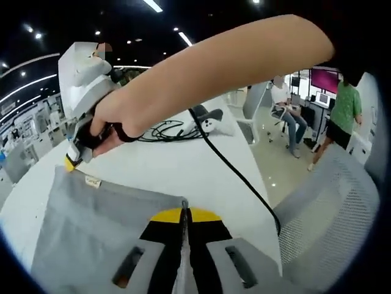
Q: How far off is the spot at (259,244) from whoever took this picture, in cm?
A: 14.6 cm
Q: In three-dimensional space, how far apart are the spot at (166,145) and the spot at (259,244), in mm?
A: 406 mm
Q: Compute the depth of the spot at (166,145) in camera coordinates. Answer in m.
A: 0.457 m
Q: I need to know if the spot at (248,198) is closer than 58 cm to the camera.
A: yes
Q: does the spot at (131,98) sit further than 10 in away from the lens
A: no
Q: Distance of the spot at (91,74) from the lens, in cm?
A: 10.8 cm
